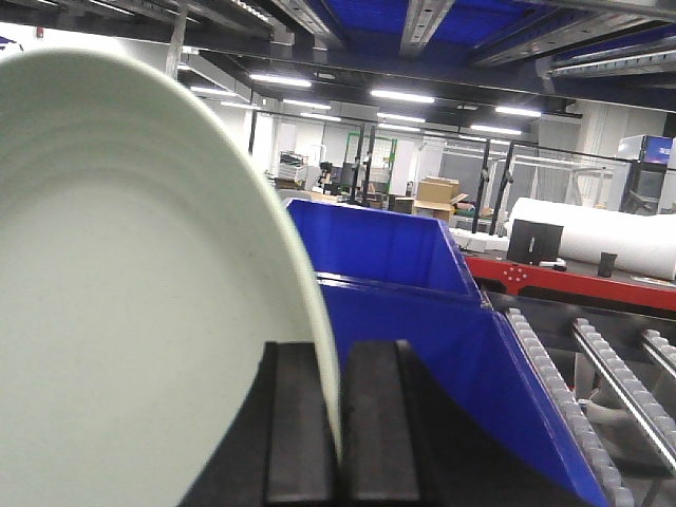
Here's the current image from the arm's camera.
Tell me which of the green plate at 136,297 and the spot at pixel 212,458 sits nearer to the lens.
(A) the spot at pixel 212,458 (B) the green plate at 136,297
A
How far is the open blue bin at 390,255 located from the green plate at 136,297?
(A) 65 inches (B) 43 inches
B
what is distance of the spot at pixel 248,474 to the camera
(A) 3 inches (B) 1 inch
A
How far does the camera sit from the open blue bin at 390,255?
(A) 11 inches (B) 23 inches (C) 49 inches (D) 106 inches
C
Estimate depth: the spot at pixel 151,379.
(A) 4 inches (B) 7 inches
B
Between the spot at pixel 128,260 and the spot at pixel 163,102, which is further from where the shot was taken?
(A) the spot at pixel 128,260 (B) the spot at pixel 163,102
A
